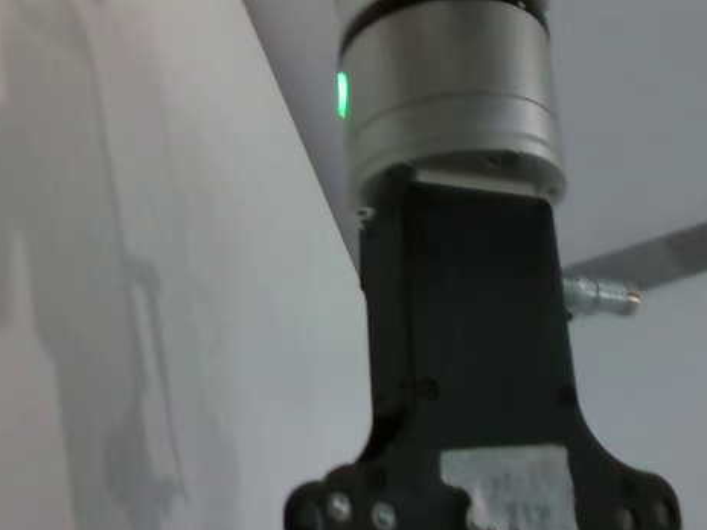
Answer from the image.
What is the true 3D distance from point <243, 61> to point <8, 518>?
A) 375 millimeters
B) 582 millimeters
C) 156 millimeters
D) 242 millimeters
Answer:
A
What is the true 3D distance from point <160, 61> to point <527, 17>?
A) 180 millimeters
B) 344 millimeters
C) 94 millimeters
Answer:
A
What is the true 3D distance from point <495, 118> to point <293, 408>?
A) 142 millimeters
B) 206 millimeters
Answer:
B
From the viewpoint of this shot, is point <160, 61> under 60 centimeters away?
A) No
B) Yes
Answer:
B
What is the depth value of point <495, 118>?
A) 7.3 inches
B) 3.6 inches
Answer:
A
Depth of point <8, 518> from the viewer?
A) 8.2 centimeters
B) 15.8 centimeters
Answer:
B
